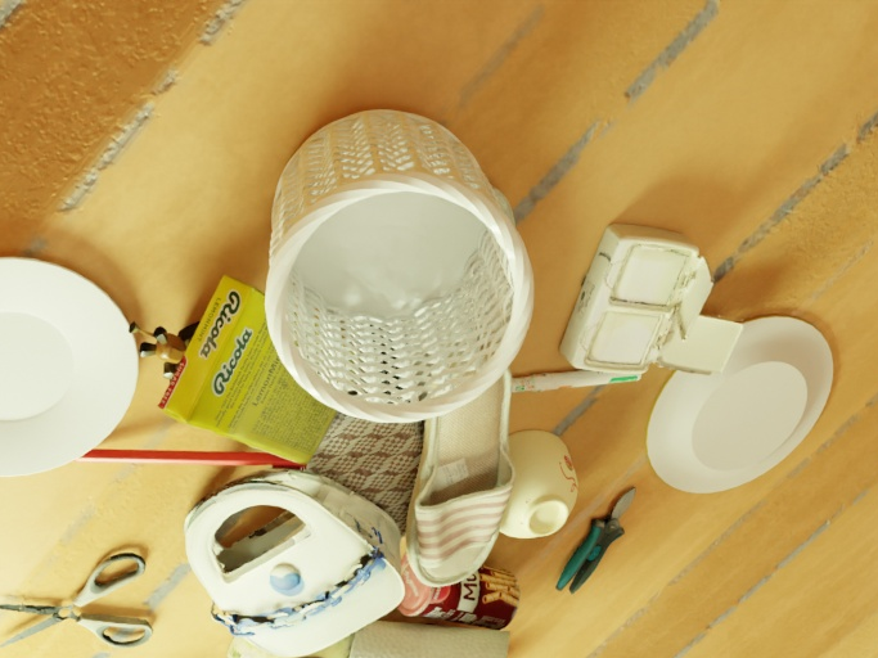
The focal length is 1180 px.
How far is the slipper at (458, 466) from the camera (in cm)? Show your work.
Edges: (501, 375), (462, 581)
Physical size across the line of sight ≈ 19.8 cm
Apparent size = √((501 − 462)² + (581 − 375)²) = 210 px
Depth = focal length × physical size / apparent size = 1180 × 19.8 / 210 = 111.3 cm
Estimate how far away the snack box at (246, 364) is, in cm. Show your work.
Edges: (186, 346), (336, 415)
Physical size across the line of sight ≈ 14.0 cm
Apparent size = √((336 − 186)² + (415 − 346)²) = 165 px
Depth = focal length × physical size / apparent size = 1180 × 14.0 / 165 = 100.1 cm
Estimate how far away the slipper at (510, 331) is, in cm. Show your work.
Edges: (498, 191), (435, 418)
Physical size across the line of sight ≈ 21.6 cm
Apparent size = √((498 − 435)² + (418 − 191)²) = 236 px
Depth = focal length × physical size / apparent size = 1180 × 21.6 / 236 = 108.0 cm
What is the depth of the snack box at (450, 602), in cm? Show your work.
Edges: (405, 587), (519, 600)
Physical size across the line of sight ≈ 12.3 cm
Apparent size = √((519 − 405)² + (600 − 587)²) = 115 px
Depth = focal length × physical size / apparent size = 1180 × 12.3 / 115 = 126.2 cm
